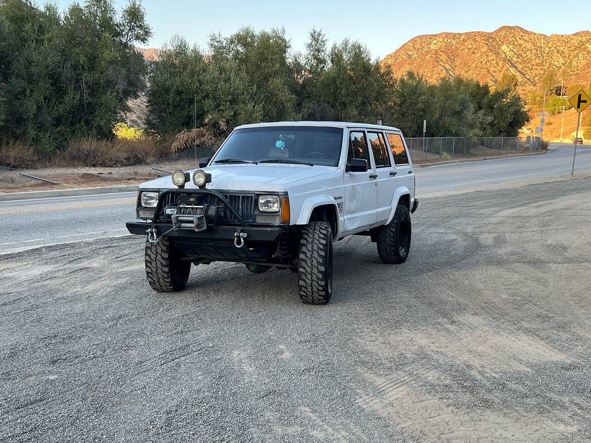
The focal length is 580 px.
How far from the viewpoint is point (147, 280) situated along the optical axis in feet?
22.4

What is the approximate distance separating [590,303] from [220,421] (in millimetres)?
4420

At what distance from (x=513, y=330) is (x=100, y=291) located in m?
4.28

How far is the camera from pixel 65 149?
2580cm

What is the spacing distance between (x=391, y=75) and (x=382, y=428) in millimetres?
39274

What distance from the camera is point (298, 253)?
5637mm

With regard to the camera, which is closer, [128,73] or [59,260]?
[59,260]

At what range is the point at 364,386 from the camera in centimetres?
388

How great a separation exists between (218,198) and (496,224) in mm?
7971

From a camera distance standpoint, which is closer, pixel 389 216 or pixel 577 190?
pixel 389 216

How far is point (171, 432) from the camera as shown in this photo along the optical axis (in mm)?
3252

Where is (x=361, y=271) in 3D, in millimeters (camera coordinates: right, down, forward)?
(855, 645, 7484)

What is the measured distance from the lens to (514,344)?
4746 millimetres

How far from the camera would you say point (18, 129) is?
81.3 ft

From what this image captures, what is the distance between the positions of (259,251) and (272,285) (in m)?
1.23

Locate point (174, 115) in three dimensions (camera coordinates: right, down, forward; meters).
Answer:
(-6.39, -5.59, 30.36)

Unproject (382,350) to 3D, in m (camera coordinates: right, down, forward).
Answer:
(0.70, 1.02, 4.58)

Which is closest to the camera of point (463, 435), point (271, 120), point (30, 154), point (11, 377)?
point (463, 435)

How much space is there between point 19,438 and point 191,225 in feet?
8.27

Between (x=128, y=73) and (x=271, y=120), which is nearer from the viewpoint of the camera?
(x=128, y=73)

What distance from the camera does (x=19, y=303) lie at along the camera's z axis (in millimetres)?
5816

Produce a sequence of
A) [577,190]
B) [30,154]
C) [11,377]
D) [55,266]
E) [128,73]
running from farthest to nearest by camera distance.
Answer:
[128,73] → [30,154] → [577,190] → [55,266] → [11,377]

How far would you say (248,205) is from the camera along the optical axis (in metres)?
5.41
